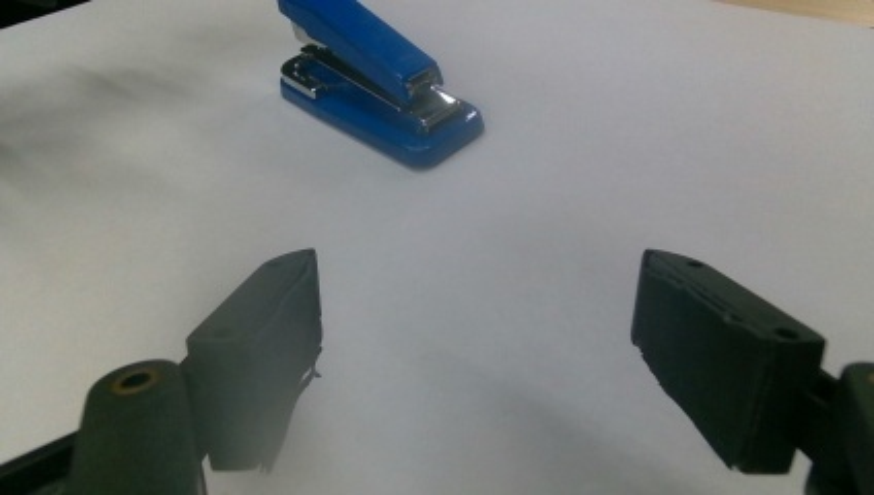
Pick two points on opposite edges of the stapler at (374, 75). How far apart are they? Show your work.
Actual size ≈ 5.5 cm
Endpoints: (343, 128), (399, 34)
Size in the image = √((399 − 343)² + (128 − 34)²) = 109 px
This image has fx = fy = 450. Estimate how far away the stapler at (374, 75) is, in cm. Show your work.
Depth = focal length × actual size ÷ size in the image = 450 × 5.5 ÷ 109 = 22.7 cm
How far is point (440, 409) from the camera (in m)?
0.138
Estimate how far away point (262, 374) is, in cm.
7.1
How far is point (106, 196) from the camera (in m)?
0.227
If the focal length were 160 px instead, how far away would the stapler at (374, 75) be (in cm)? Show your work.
Depth = focal length × actual size ÷ size in the image = 160 × 5.5 ÷ 109 = 8.1 cm
